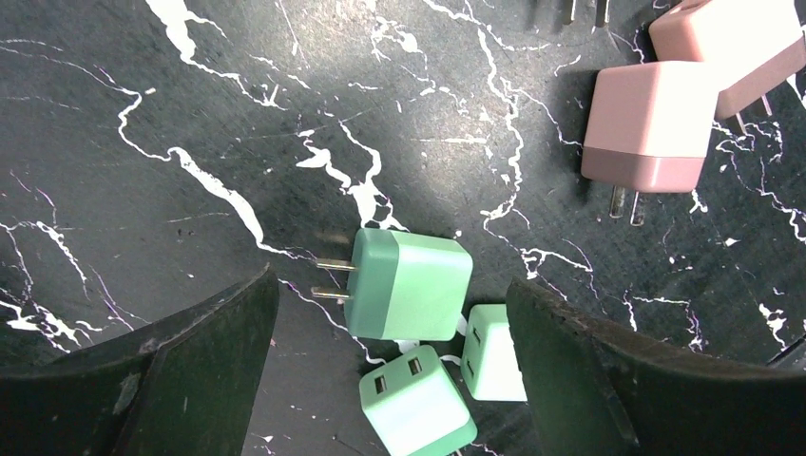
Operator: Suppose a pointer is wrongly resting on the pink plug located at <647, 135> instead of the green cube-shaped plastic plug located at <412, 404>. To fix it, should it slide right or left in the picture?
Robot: left
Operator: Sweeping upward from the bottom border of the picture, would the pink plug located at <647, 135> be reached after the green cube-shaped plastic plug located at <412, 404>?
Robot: yes
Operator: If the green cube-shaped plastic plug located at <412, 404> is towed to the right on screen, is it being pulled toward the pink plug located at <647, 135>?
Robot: yes
